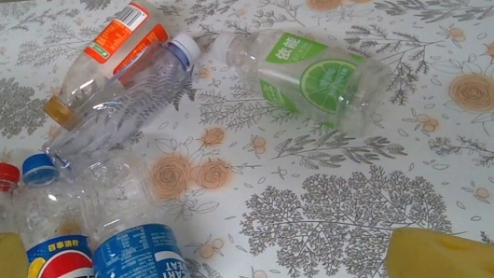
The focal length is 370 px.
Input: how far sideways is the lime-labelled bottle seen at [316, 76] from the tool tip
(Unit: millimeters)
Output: 93 millimeters right
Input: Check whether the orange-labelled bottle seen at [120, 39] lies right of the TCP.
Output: no
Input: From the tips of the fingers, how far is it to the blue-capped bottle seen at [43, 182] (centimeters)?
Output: around 28.2 centimeters
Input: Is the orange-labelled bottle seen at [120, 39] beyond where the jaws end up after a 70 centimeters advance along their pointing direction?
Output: no
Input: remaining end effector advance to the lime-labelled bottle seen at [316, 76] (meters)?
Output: around 0.209 meters
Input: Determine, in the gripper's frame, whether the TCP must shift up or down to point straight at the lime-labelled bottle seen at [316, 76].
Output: down
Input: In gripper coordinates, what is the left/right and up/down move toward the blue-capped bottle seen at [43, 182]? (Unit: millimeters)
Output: 145 millimeters left; 129 millimeters down
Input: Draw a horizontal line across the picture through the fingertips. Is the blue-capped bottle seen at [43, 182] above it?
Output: yes
